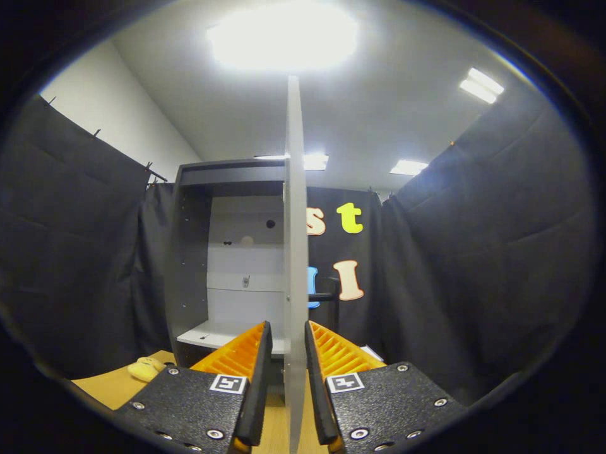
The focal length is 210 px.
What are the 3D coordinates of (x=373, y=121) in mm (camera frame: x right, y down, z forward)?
(927, -1575, 2245)

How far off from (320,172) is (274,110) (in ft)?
5.572

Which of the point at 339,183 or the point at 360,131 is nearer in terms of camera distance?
the point at 360,131

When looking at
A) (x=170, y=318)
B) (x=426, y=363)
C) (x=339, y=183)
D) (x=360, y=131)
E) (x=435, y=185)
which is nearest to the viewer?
(x=170, y=318)

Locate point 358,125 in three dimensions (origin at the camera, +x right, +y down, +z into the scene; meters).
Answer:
(0.742, -1.542, 2.353)

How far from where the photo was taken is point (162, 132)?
1.833m

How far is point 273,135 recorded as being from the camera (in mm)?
2581

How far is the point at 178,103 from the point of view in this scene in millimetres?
1697

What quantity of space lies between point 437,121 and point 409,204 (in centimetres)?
206.5

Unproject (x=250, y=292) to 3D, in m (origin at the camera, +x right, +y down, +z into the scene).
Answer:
(-0.205, 0.293, 0.754)

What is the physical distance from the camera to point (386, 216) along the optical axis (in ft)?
4.562

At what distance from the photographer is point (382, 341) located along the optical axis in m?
0.966

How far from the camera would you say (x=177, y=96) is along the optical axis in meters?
1.586

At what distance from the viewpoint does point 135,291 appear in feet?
2.826

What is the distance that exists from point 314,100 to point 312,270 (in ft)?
6.863

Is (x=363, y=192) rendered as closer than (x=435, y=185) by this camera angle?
No

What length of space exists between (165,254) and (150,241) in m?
0.789

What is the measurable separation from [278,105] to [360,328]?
2.594 metres

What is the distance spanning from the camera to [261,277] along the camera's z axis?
777 mm

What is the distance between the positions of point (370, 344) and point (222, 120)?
3018 mm

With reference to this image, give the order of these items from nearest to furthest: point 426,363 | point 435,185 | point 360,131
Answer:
point 426,363
point 435,185
point 360,131

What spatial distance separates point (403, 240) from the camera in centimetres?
112.0
